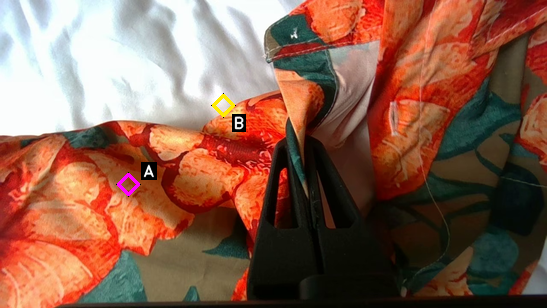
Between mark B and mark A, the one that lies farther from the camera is mark B.
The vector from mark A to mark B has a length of 3.3 inches.
